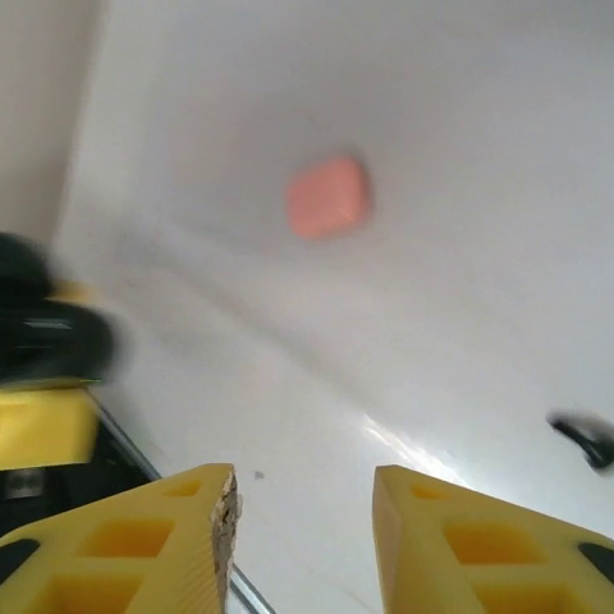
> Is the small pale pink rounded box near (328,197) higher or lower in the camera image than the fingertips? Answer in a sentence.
The small pale pink rounded box near (328,197) is higher in the camera image.
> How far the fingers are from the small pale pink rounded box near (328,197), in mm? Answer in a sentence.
The separation between the fingertips and the small pale pink rounded box measures 245 mm.
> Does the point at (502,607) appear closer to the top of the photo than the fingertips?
No.
